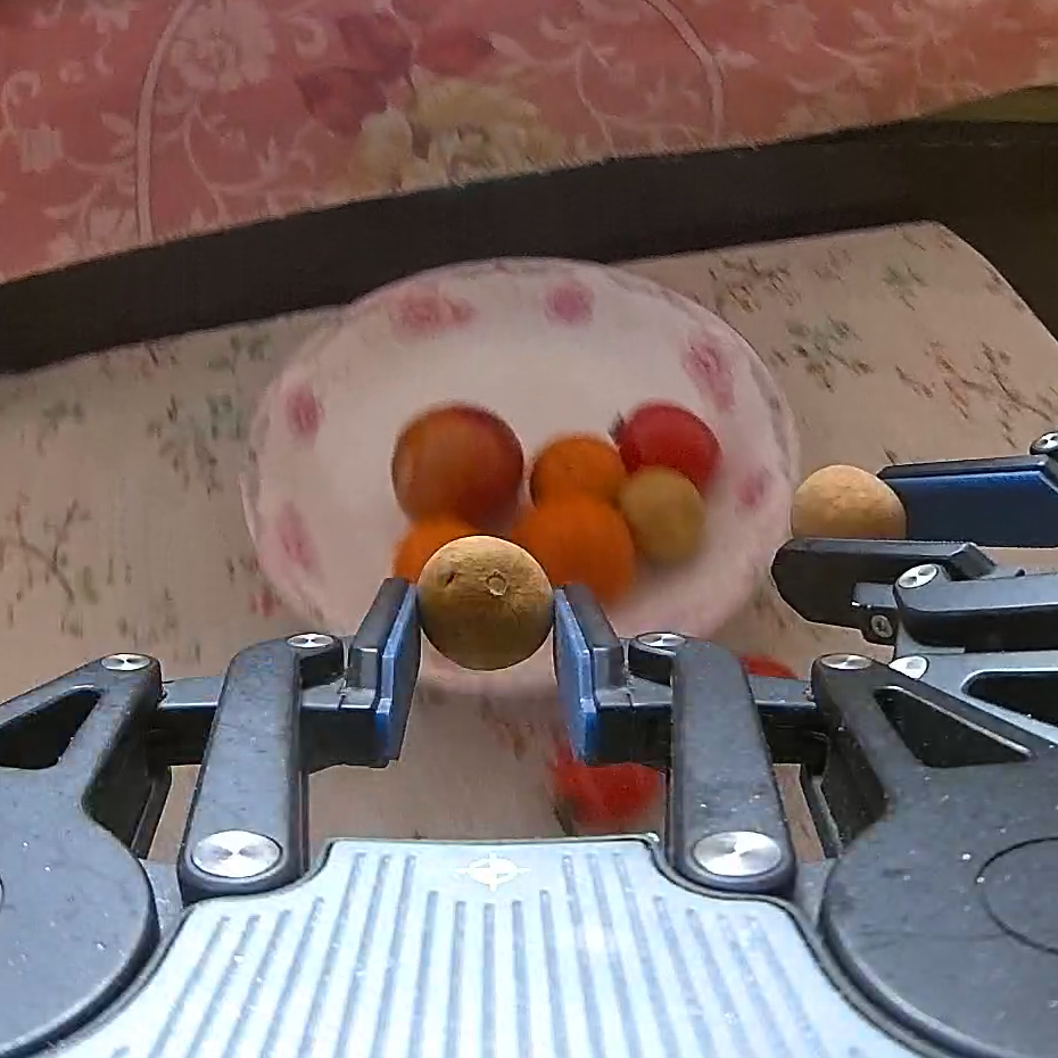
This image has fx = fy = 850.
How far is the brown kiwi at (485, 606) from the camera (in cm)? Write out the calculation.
Actual size ≈ 2.3 cm
Endpoints: (485, 536), (485, 671)
Size in pixels = 671 - 536 = 135 px
Depth = focal length × actual size / size in pixels = 850 × 2.3 / 135 = 14.5 cm
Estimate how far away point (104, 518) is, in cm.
29.6
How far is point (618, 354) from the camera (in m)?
0.32
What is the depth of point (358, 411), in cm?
31.0
